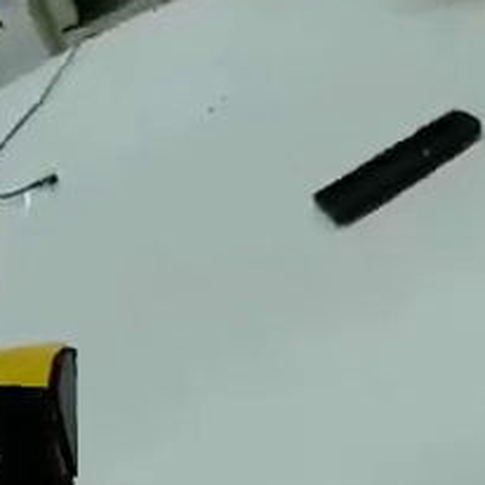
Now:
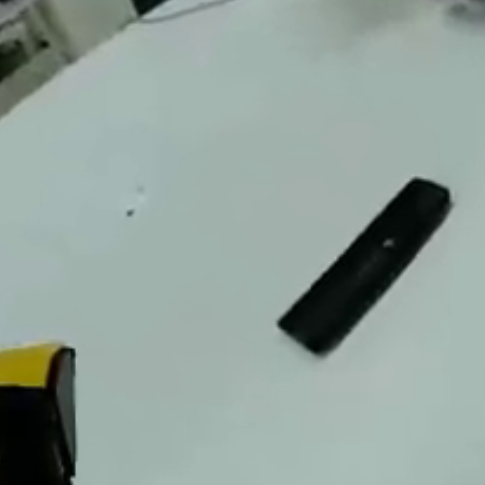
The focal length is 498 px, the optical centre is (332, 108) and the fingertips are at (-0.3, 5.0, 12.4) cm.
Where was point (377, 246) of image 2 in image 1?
[413, 152]
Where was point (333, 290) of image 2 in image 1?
[365, 180]
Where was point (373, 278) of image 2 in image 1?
[401, 176]
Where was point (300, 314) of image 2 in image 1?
[333, 193]
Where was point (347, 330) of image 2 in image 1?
[371, 210]
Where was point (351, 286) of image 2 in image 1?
[381, 179]
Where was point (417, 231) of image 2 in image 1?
[449, 148]
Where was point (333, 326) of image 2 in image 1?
[359, 205]
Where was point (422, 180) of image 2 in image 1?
[460, 112]
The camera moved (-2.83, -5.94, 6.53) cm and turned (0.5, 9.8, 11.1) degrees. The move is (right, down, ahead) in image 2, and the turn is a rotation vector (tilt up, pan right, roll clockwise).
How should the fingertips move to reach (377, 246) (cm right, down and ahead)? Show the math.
Match in image 1: (413, 152)
Lens distortion: small
Without the rotation = (413, 152) rotated by (-0.5, -9.8, -11.1) degrees = (335, 148)
Shift in y = 148 - 246 = -98 px
Pixels from centre = 148 - 108 = 40 px
Depth = (focal length · move down - pixels from centre · move ahead) / shift = (498 · (-5.94) - 40 · 6.53) / (-98) = (-2958.12 - 261.2) / (-98) = -3219.32 / (-98) = 32.9 cm
Right of the camera ≈ 3.1 cm
Down from the camera ≈ 9.4 cm
From the fingertips = (right, down, depth) - fingertips = (3.1, 9.4, 32.9) - (-0.3, 5.0, 12.4) = (3.4, 4.4, 20.5) cm
Would closing now pinch that exact spot? no
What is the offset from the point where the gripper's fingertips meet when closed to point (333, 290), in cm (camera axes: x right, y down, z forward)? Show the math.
Match in image 1: (365, 180)
Lens distortion: too large to triangulate
Estimated depth ≈ 30.7 cm
Right of the camera ≈ 0.1 cm
Down from the camera ≈ 11.8 cm
From the fingertips = (right, down, depth) - fingertips = (0.1, 11.8, 30.7) - (-0.3, 5.0, 12.4) = (0.4, 6.8, 18.3) cm
Would closing now pinch that exact spot? no
